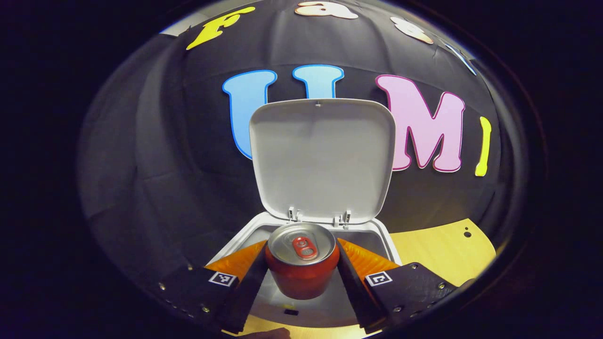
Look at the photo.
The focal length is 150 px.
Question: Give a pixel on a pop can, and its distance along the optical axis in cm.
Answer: (301, 275), 8.5 cm

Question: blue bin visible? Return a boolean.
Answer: False

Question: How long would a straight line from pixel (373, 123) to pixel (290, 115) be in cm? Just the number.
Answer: 10.4

